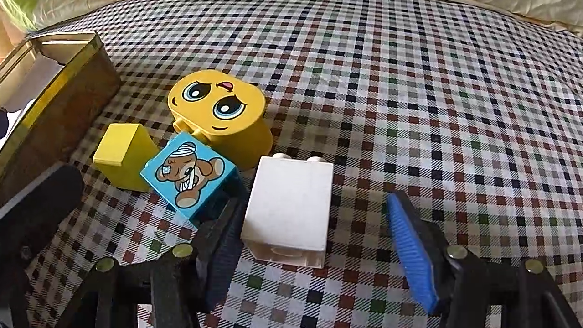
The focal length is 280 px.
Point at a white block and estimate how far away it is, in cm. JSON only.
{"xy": [287, 213], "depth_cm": 9.9}
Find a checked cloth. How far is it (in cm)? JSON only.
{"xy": [518, 139], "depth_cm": 15.8}
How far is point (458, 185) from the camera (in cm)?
13.8
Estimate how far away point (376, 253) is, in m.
0.117
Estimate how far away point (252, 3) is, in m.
0.274
